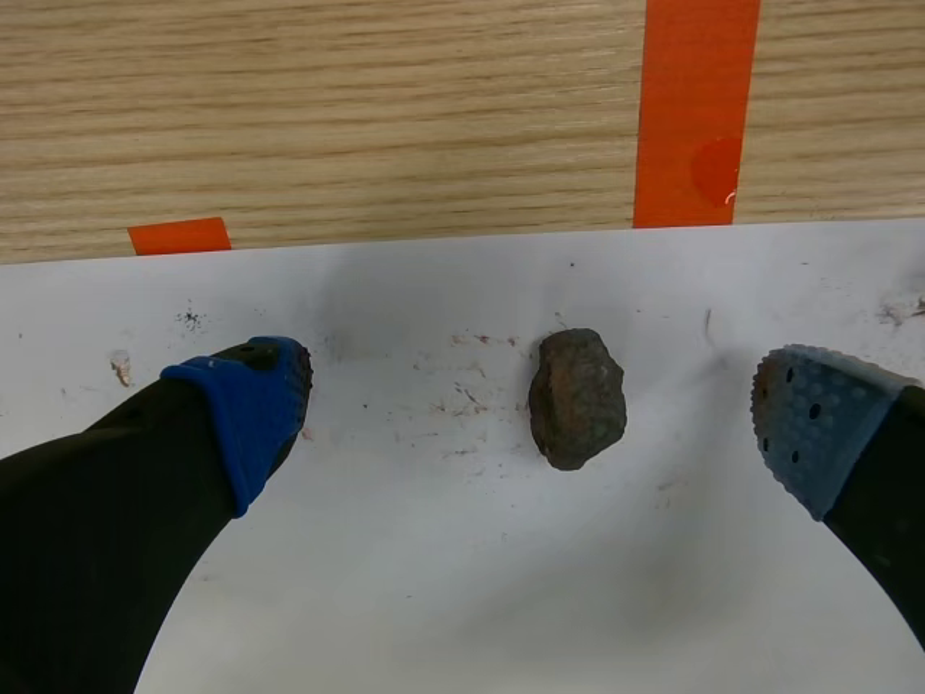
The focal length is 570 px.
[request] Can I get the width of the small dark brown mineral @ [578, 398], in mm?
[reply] ~20 mm.
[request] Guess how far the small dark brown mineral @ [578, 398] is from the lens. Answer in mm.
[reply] ~116 mm.
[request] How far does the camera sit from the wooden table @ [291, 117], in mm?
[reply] ~111 mm.
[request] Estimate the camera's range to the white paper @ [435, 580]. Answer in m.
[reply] ~0.156 m.
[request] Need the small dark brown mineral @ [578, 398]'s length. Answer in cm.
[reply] ~3.0 cm.
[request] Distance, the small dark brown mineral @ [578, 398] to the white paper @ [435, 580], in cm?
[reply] ~7.4 cm.
